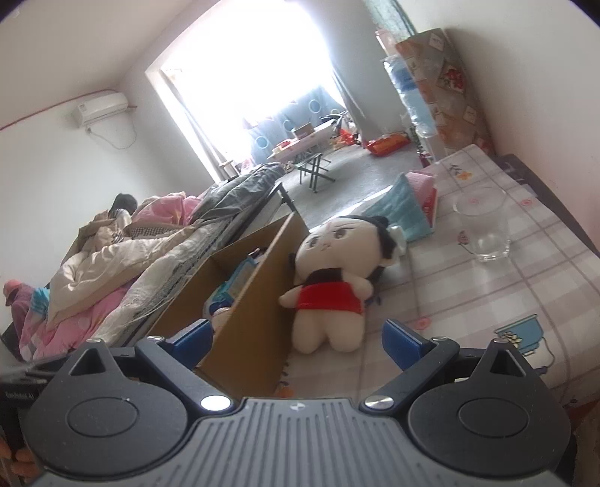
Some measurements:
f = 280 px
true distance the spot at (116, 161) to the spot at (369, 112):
2.839 m
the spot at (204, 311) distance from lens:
0.586 m
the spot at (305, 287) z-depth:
0.367 m
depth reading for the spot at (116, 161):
2.641 m
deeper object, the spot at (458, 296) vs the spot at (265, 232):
the spot at (265, 232)
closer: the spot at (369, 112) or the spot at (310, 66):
the spot at (369, 112)
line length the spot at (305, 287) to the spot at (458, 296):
0.195 m
